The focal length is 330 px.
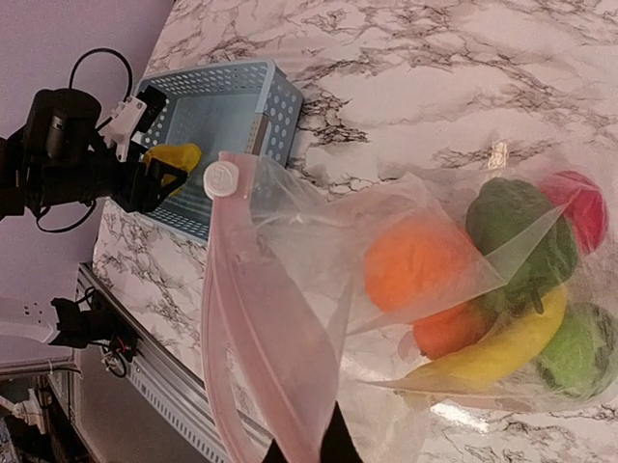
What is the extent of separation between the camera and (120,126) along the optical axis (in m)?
0.34

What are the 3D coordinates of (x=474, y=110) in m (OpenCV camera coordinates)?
(0.173, -0.118, 0.287)

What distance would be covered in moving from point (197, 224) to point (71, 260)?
509mm

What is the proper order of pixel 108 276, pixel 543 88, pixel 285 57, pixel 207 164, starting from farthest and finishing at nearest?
1. pixel 108 276
2. pixel 207 164
3. pixel 285 57
4. pixel 543 88

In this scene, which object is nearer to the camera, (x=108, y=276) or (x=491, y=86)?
(x=491, y=86)

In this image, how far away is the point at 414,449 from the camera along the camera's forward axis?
0.929 feet

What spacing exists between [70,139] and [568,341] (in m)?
0.47

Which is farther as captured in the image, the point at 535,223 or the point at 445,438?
the point at 445,438

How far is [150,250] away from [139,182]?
0.694 ft

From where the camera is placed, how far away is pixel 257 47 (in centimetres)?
44.5

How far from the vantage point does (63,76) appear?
1.761ft

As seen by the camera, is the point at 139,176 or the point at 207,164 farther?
the point at 207,164

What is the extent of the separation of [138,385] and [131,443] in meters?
0.18

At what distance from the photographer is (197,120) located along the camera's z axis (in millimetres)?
493

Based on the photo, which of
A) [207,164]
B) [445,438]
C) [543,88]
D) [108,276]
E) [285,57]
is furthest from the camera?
[108,276]

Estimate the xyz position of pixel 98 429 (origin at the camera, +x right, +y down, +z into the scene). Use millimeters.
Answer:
(-531, 525, 647)

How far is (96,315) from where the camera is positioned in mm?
550

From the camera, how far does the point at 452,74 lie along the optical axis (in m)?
0.30

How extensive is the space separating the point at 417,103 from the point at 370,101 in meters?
0.05

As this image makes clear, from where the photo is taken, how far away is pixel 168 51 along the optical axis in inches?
22.78

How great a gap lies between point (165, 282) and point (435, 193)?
16.62 inches

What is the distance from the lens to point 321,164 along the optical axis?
373 millimetres

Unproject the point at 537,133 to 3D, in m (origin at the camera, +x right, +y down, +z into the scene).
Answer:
(0.225, -0.091, 0.254)
